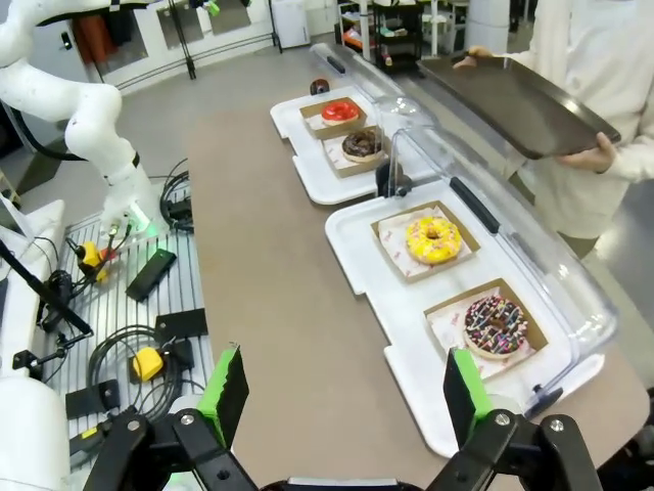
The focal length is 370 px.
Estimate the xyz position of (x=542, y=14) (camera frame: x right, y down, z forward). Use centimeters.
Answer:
(47.9, -53.4, 60.4)

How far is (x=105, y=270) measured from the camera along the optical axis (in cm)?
85.8

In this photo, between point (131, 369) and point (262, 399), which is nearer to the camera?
point (262, 399)

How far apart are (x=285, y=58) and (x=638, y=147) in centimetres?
349.4

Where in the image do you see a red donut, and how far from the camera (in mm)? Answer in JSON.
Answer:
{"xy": [339, 110], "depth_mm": 893}

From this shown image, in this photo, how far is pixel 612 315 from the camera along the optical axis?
0.325 metres

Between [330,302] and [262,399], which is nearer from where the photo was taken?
[262,399]

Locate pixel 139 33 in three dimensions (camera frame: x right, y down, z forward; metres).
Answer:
(-1.948, -2.272, 2.988)

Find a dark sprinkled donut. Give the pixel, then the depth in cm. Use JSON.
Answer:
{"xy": [495, 325], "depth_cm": 48.2}

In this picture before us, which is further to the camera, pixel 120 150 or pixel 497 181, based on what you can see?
pixel 120 150

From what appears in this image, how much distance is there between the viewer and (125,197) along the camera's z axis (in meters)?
0.873

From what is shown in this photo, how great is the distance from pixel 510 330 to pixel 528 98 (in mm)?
463

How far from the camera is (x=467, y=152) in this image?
0.511 m

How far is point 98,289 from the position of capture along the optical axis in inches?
32.91

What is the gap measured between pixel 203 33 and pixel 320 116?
3.329 metres

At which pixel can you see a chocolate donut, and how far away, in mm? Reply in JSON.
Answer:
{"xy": [363, 143], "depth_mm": 790}

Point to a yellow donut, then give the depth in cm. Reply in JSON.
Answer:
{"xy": [433, 238], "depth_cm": 61.6}

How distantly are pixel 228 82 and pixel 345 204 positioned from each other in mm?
3035

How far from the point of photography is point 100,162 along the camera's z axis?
0.762m

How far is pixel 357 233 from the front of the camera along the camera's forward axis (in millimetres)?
652

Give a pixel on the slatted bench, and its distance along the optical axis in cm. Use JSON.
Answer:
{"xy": [109, 303], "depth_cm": 80.7}

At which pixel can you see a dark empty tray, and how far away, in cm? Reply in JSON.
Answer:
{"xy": [516, 100], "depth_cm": 60.6}

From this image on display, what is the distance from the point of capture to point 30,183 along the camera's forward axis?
2.726 metres
